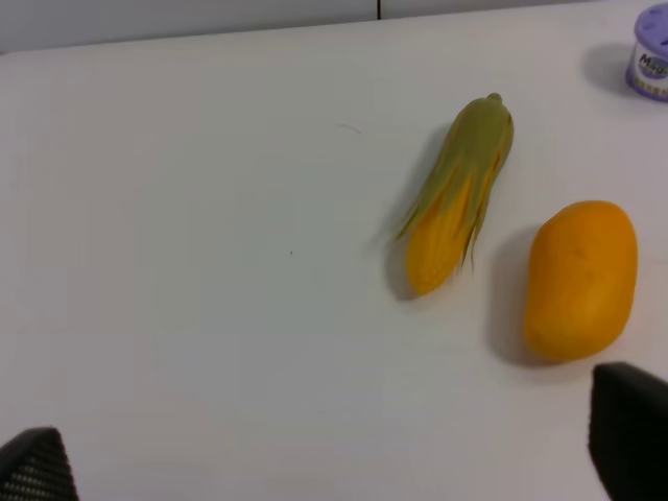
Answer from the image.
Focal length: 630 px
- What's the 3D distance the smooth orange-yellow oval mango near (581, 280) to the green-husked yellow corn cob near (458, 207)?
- approx. 9.1 centimeters
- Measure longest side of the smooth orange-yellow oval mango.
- approx. 10.4 centimeters
